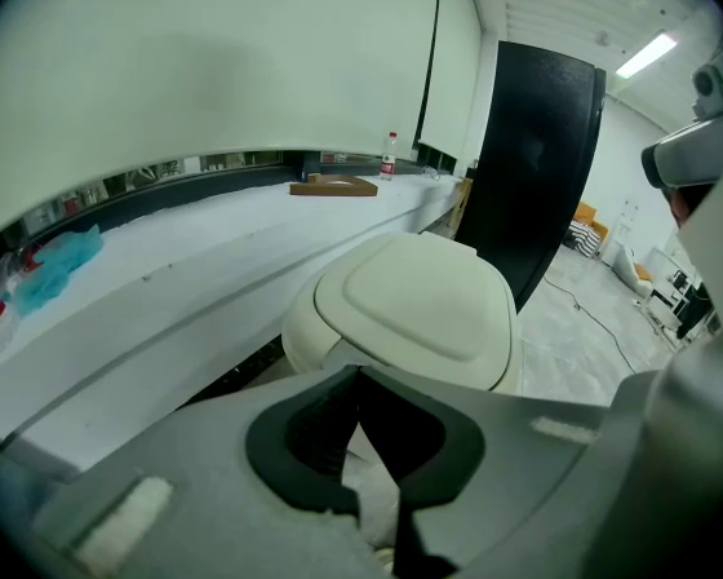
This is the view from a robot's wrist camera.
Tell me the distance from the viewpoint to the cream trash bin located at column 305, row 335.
about 0.140 meters
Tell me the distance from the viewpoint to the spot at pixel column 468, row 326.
about 0.162 meters
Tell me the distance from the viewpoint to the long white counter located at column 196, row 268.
about 0.218 meters
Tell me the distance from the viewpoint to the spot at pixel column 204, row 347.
about 0.284 meters
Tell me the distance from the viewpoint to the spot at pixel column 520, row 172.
about 0.524 meters
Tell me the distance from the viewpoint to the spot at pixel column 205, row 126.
about 0.242 meters
